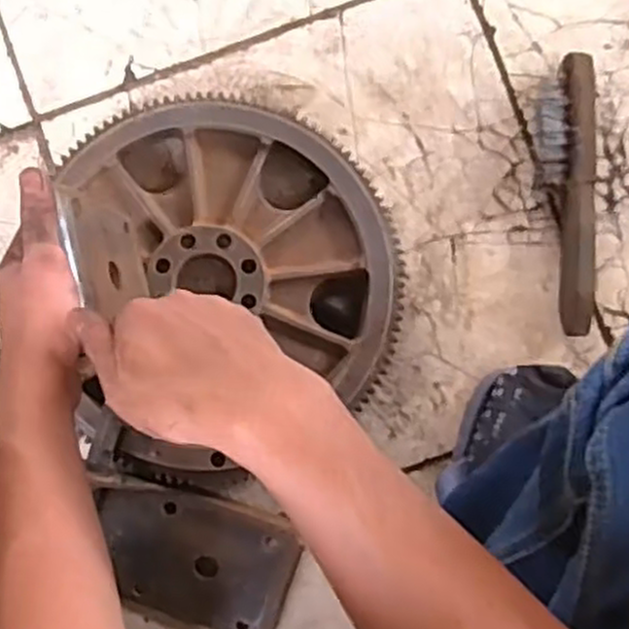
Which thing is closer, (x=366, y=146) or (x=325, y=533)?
(x=325, y=533)

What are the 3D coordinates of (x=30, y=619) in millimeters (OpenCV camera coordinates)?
(-114, 123, 294)

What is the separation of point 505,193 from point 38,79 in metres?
0.428

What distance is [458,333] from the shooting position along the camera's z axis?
2.326 ft

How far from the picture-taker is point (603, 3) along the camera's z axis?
76.1 cm

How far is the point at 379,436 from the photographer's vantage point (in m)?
0.692

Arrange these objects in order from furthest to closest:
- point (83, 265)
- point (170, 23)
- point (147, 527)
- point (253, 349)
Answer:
1. point (170, 23)
2. point (147, 527)
3. point (83, 265)
4. point (253, 349)

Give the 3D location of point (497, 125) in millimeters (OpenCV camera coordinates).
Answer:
(155, -164, 732)

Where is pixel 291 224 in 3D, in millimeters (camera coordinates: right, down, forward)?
(-23, -75, 667)

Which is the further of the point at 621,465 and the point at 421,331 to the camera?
the point at 421,331

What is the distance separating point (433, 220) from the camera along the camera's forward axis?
72.3cm

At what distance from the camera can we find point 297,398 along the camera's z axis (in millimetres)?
330

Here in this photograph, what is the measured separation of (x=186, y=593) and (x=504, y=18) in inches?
22.83

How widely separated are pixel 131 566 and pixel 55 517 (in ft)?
1.100

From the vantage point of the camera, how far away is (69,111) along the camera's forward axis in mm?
688

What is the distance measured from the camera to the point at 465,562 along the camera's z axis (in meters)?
0.314

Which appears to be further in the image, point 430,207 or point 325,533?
point 430,207

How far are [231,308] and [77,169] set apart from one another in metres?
0.315

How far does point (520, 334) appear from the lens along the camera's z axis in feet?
2.369

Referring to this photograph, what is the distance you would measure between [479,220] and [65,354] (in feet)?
1.422

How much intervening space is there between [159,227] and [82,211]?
18.1cm

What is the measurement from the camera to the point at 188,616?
0.654 metres

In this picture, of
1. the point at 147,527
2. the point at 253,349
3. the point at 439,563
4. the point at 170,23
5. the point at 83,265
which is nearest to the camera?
the point at 439,563
